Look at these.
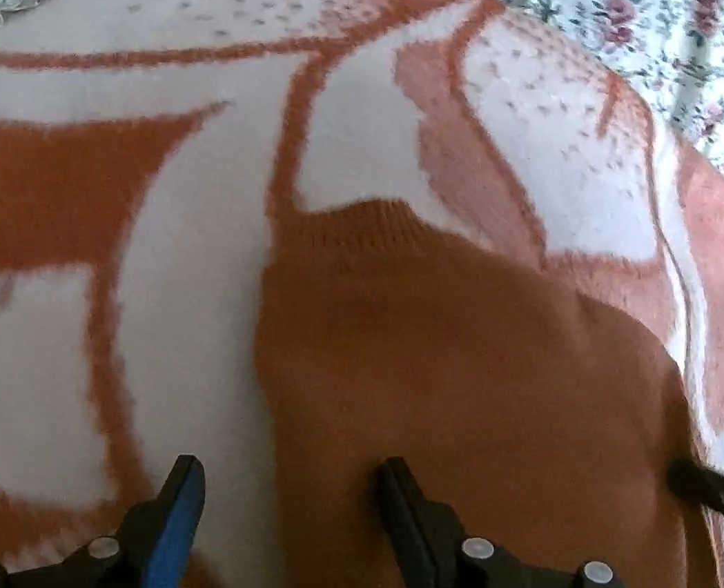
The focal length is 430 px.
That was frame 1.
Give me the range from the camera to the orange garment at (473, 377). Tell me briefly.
Maybe 5.7 inches.

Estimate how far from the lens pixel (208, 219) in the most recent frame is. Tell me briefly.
Maybe 6.5 inches.

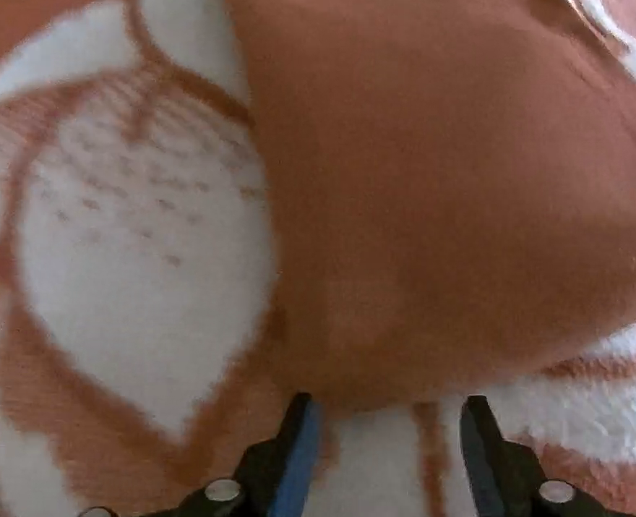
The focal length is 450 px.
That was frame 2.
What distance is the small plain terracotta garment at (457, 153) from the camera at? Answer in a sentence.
I'd say 6.2 inches.

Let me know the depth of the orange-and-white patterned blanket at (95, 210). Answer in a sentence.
The orange-and-white patterned blanket at (95, 210) sits about 7.6 inches away.

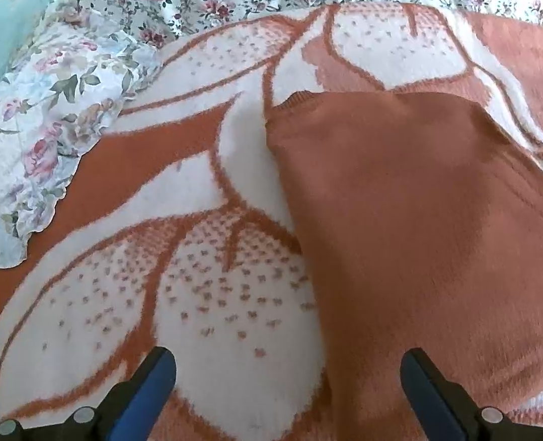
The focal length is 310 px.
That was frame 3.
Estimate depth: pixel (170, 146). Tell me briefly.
14.4 inches from the camera.

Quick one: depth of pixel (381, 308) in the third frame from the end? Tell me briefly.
About 5.8 inches from the camera.

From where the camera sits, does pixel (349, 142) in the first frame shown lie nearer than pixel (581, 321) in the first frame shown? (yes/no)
no

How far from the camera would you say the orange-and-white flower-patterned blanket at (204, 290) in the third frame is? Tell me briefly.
Maybe 9.4 inches.

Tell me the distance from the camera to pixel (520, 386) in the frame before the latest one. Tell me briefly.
About 6.4 inches.

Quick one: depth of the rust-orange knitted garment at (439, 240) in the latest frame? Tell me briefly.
Somewhere near 6.8 inches.

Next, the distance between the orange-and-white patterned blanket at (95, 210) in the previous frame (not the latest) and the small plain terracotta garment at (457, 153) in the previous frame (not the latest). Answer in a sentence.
It comes to 6.4 inches.

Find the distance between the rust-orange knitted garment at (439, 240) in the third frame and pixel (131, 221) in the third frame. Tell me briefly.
Around 11.3 inches.

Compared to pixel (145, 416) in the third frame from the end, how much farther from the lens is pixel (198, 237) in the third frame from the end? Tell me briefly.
by 1.4 inches

